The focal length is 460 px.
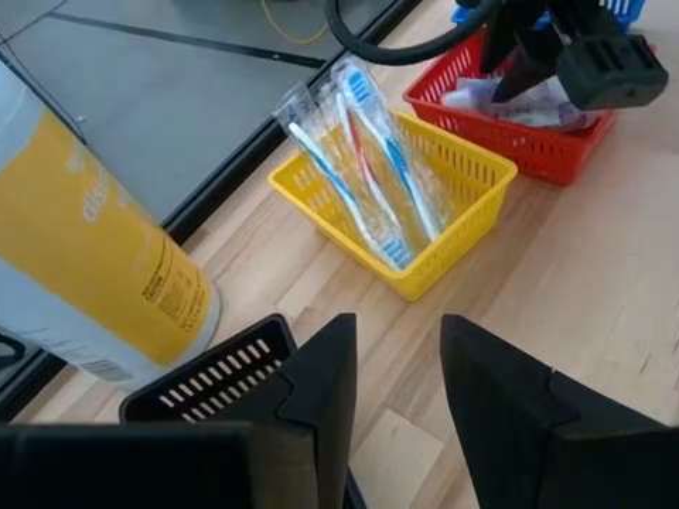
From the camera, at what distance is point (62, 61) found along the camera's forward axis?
3.020 meters

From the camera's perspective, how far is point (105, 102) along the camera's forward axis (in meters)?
2.620

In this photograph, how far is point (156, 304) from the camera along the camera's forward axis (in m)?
0.302

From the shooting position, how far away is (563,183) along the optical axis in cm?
32.9

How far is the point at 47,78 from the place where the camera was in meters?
2.913

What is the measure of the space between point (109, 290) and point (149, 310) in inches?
1.23

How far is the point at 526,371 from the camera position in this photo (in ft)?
0.238

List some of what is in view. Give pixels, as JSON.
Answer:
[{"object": "yellow basket", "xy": [460, 212]}]

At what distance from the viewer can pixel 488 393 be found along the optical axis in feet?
0.244

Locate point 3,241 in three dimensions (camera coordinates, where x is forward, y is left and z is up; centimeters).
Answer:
(22.5, 16.1, 0.6)

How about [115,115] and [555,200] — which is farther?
[115,115]

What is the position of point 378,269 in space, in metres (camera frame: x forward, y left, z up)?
(0.274, -0.024, -0.009)

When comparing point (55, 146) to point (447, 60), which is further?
point (447, 60)

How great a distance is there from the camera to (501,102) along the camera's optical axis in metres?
0.338

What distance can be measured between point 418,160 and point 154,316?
0.210 m

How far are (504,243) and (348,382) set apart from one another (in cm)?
26.4

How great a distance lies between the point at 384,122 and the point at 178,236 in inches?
8.40

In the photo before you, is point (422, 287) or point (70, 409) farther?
point (70, 409)
